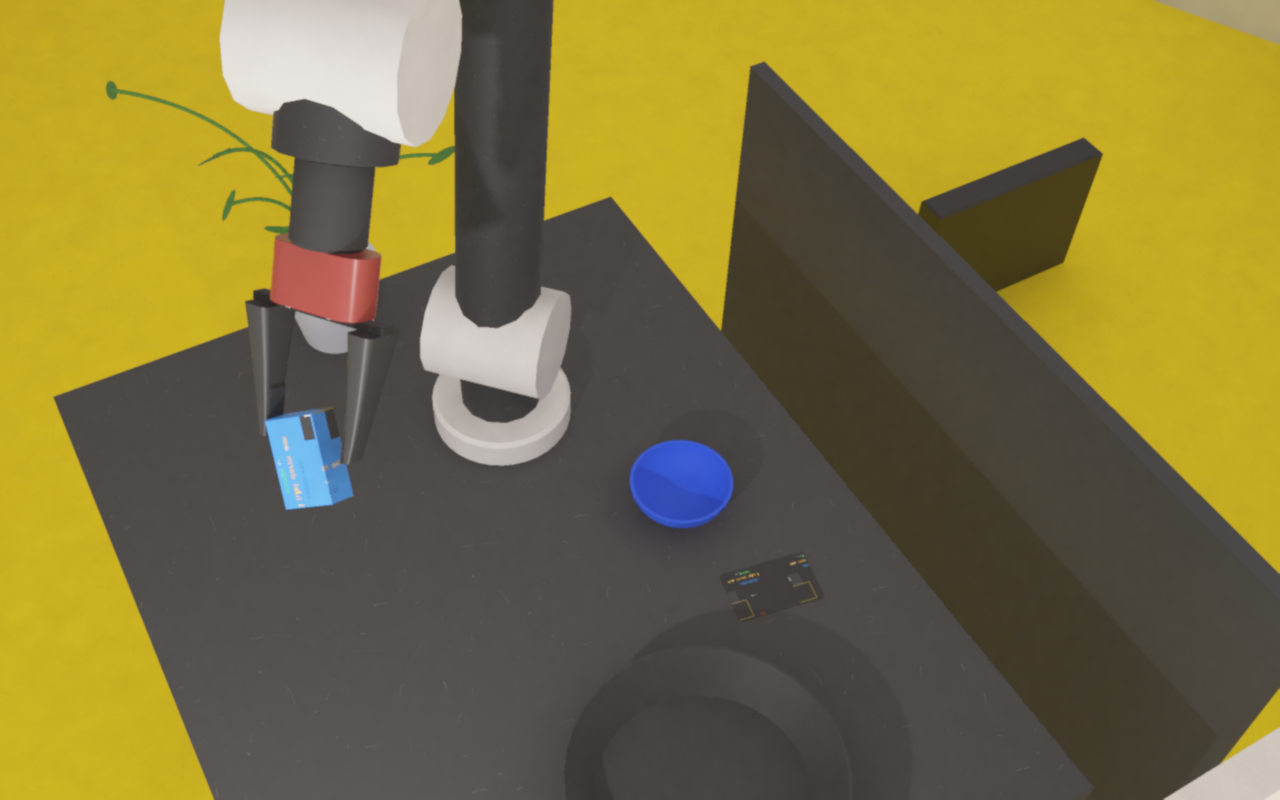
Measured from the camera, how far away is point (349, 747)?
1.206 metres

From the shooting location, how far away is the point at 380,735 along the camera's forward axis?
121.4 cm

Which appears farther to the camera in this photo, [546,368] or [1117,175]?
[1117,175]

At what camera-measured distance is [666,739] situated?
121.6cm

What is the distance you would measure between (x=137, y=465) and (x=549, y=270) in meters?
0.489

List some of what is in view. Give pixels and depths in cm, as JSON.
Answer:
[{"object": "bowl", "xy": [681, 483], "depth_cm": 139.4}]

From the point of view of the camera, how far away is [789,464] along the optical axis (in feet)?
4.654

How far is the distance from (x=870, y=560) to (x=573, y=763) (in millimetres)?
362

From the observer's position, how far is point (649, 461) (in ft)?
4.558

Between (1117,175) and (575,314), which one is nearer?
(575,314)

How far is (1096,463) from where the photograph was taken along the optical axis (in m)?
1.351

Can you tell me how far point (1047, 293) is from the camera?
8.650 ft

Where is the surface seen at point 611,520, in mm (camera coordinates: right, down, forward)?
(-28, 117, 1368)

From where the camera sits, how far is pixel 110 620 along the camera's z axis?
2124mm

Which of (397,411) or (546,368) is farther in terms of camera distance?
(397,411)

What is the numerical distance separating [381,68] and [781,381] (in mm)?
1129

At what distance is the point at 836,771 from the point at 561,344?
48.2 centimetres

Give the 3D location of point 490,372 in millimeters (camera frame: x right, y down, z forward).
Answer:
(-140, -26, 1317)
